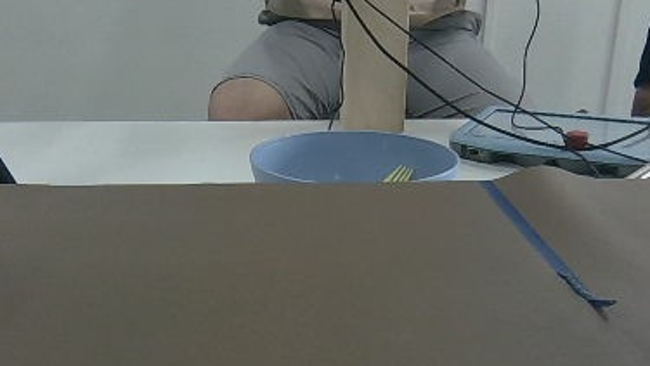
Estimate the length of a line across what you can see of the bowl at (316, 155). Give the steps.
Physical span ≈ 19.7 cm
Edge pixels: (250, 156), (456, 156)
Span in pixels = 456 - 250 = 206 px
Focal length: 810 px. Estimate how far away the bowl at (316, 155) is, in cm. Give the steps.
Depth = focal length * physical span / span in pixels = 810 * 19.7 / 206 = 77.5 cm
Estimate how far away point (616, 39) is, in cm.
252.1
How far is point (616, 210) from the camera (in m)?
0.60
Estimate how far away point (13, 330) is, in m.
0.42
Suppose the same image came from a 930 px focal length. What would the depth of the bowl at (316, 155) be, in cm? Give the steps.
Depth = focal length * physical span / span in pixels = 930 * 19.7 / 206 = 88.9 cm
